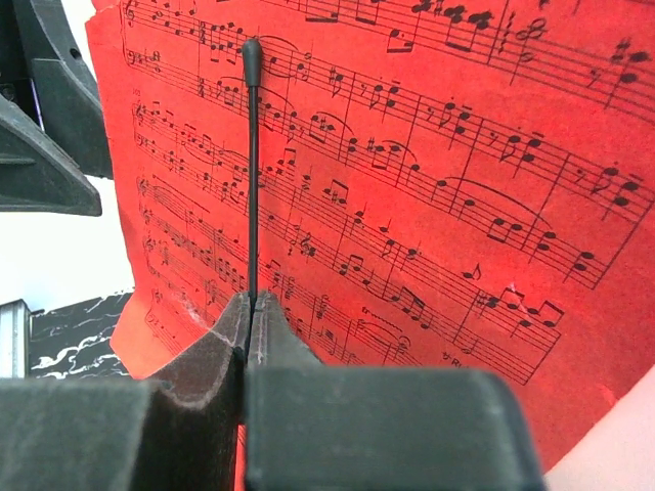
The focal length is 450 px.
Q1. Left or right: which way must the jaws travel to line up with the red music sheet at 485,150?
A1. right

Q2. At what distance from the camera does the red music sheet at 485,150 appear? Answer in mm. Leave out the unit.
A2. 98

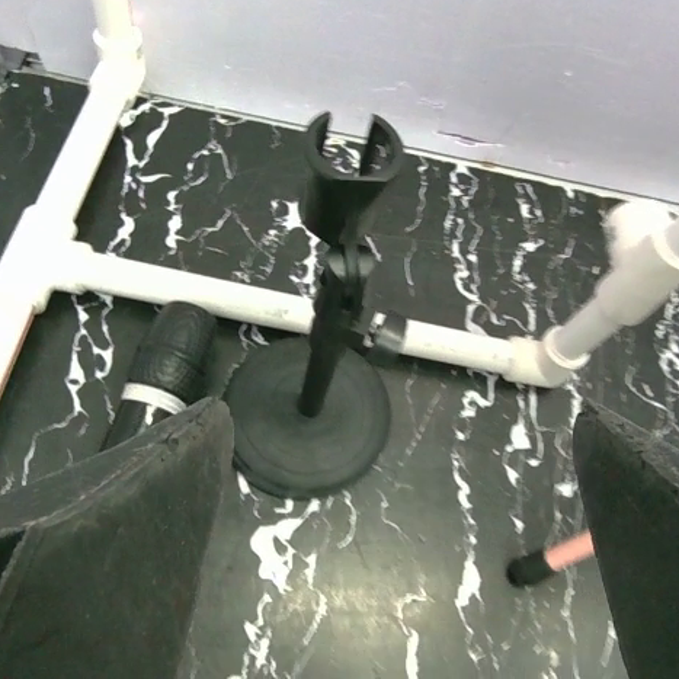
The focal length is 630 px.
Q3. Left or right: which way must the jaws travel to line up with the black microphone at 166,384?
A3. left

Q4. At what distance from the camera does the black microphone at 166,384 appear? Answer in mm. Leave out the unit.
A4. 375

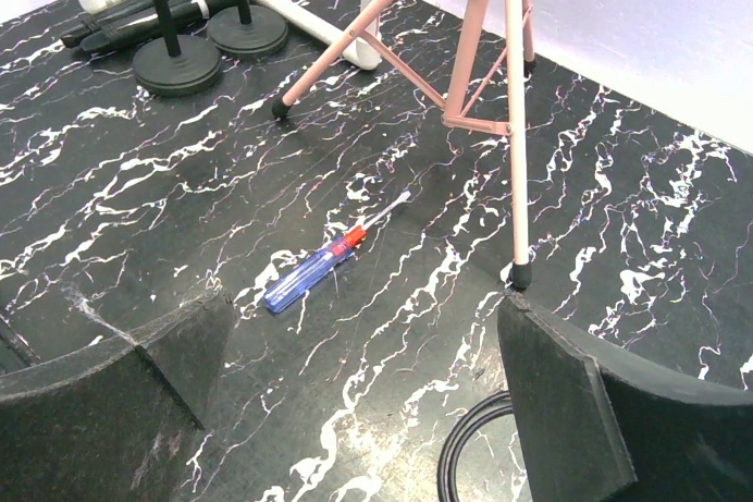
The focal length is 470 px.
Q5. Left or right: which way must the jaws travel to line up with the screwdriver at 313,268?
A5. left

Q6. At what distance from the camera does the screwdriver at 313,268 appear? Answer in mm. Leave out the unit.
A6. 450

